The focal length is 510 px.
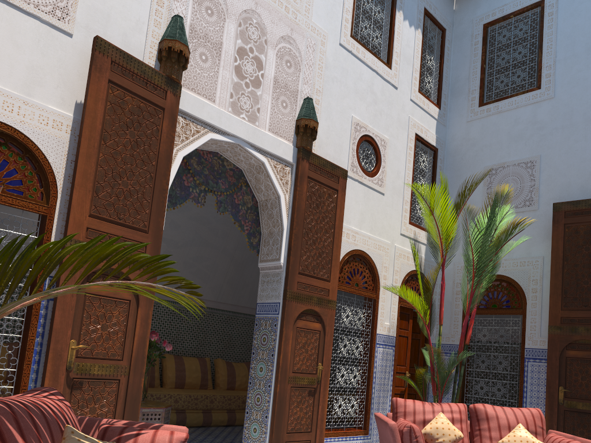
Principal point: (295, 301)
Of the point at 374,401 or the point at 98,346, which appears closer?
the point at 98,346

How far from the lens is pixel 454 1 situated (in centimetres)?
587

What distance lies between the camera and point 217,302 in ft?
20.5

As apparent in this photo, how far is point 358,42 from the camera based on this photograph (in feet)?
15.0

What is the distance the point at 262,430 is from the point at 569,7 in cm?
495

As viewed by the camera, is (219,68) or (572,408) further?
(572,408)

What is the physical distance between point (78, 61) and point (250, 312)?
13.6ft

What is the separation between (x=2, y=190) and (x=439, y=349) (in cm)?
334

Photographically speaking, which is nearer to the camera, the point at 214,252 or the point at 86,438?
the point at 86,438

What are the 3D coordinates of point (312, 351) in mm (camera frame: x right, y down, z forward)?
(135, 399, 4017)

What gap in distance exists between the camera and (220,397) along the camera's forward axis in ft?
17.8

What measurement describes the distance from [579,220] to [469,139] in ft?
5.17

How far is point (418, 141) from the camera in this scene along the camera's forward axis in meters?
5.33

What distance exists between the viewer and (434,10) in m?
5.53

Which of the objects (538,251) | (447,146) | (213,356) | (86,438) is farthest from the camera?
(213,356)

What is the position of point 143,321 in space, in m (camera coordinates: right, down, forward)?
(-0.89, 0.12, 2.97)

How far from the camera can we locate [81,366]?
106 inches

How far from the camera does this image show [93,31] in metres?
2.86

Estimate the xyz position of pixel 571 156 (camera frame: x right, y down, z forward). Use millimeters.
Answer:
(2570, -1356, 4715)

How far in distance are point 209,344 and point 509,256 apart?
11.5ft

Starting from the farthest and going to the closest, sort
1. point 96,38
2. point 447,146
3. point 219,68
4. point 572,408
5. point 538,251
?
point 447,146 > point 538,251 > point 572,408 > point 219,68 > point 96,38

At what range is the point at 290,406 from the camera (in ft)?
12.6

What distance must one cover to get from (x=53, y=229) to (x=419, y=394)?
3.03m
